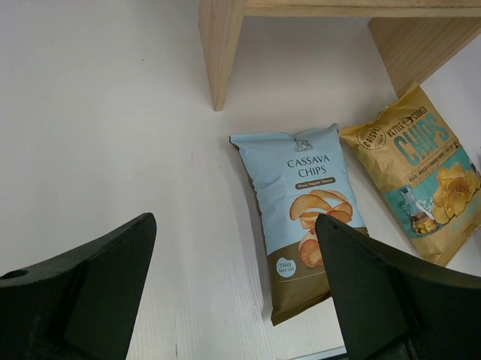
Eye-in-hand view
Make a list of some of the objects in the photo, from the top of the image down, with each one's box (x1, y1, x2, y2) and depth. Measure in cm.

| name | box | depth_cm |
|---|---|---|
| wooden shelf | [199, 0, 481, 111] | 54.6 |
| yellow kettle chips bag | [341, 86, 481, 266] | 46.1 |
| blue cassava chips bag | [231, 124, 365, 325] | 41.1 |

